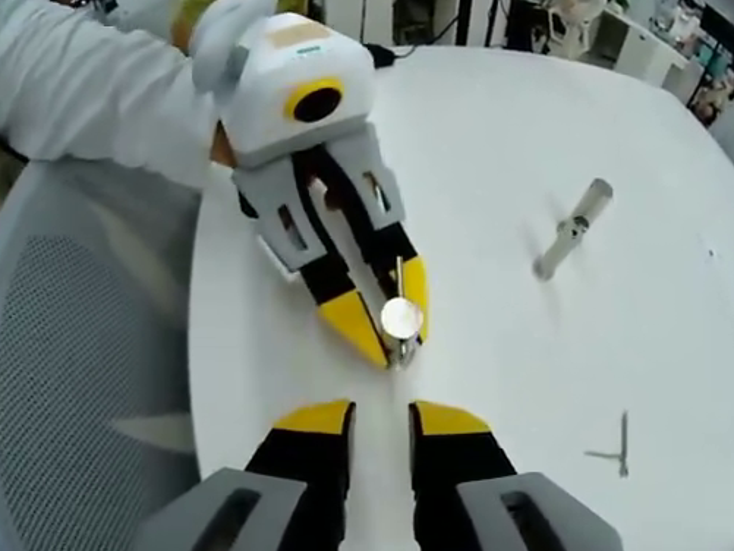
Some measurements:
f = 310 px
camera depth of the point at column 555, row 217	23.8 cm
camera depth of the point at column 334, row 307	15.3 cm
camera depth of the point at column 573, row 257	21.9 cm
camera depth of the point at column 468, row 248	22.6 cm
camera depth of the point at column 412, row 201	24.9 cm
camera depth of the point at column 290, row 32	9.4 cm
